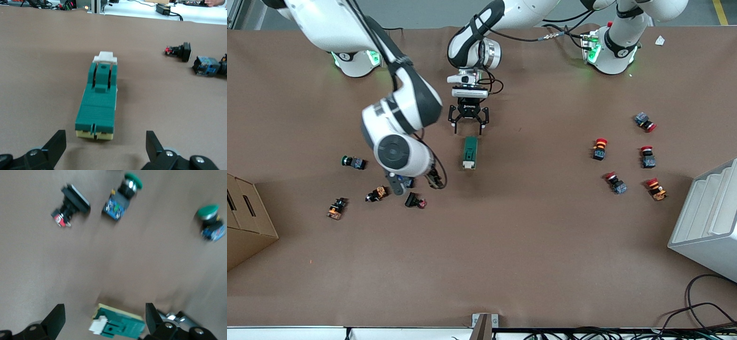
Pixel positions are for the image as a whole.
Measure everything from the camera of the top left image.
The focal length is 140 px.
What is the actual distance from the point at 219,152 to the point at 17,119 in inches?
10.29

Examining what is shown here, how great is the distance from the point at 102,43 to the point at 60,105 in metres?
0.24

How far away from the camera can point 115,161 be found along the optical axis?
15.1 cm

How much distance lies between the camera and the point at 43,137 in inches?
6.48

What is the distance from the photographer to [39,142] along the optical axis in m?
0.16

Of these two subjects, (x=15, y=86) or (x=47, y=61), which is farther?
(x=47, y=61)

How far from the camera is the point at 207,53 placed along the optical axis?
403mm

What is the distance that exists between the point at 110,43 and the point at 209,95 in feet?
0.90

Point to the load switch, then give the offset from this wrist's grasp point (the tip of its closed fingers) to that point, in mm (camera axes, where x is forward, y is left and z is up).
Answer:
[99,102], offset (10, 9, 42)

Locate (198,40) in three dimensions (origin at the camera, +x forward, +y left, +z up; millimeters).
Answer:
(482, -298, 163)

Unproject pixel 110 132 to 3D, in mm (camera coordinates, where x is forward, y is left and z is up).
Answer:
(156, 5, -53)

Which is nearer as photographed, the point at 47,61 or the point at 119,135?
the point at 119,135

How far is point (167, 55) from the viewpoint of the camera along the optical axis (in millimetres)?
368

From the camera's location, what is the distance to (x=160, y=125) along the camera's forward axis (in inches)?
7.58

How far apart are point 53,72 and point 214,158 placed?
0.28m

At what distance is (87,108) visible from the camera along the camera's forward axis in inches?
6.55

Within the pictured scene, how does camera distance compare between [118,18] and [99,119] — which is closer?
[99,119]

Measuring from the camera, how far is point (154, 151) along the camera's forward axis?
0.392 ft
